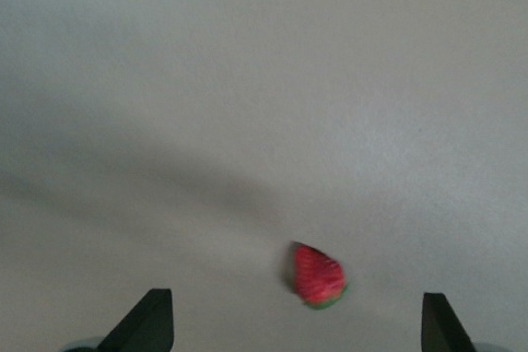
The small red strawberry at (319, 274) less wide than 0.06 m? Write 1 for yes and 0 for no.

1

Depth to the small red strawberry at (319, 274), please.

Approx. 26.3 cm.

